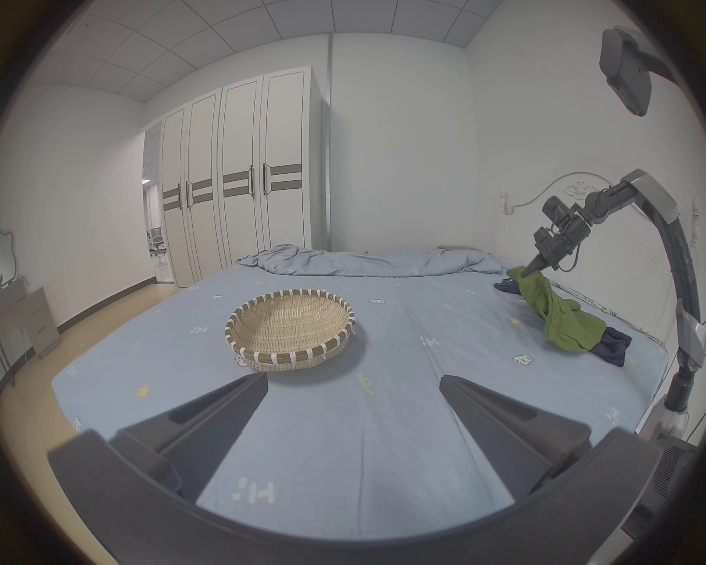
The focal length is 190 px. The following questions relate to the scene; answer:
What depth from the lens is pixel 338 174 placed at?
5.534 feet

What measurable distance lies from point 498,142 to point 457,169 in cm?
51.5

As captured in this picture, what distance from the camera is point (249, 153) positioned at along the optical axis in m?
1.170

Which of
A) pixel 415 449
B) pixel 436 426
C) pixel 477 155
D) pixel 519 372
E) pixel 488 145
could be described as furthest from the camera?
pixel 477 155

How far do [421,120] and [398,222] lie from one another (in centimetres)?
107.6

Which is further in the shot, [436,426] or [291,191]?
[291,191]

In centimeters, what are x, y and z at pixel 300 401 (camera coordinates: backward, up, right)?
(-27.5, -19.4, -8.7)

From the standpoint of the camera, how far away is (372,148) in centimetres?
159.0

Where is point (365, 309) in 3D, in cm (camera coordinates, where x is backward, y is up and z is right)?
(-58.2, -8.5, 3.5)

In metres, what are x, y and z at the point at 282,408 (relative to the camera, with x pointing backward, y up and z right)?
(-0.258, -0.201, -0.113)

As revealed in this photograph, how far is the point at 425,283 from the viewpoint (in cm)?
80.8

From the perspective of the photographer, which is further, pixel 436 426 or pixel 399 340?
pixel 399 340

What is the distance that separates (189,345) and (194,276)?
1.661m

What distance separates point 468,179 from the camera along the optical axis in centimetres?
164.8

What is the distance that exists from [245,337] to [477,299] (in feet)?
2.481

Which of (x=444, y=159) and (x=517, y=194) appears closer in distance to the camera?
(x=517, y=194)

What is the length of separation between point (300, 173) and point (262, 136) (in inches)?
17.29

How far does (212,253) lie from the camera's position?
1.456m

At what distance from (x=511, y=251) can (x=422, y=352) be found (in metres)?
1.373

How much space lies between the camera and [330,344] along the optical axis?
1.017 feet

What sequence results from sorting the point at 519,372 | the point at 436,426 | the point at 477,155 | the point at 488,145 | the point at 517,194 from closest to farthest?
1. the point at 436,426
2. the point at 519,372
3. the point at 517,194
4. the point at 488,145
5. the point at 477,155

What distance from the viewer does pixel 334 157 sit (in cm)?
162.7

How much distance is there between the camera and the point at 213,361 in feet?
1.109
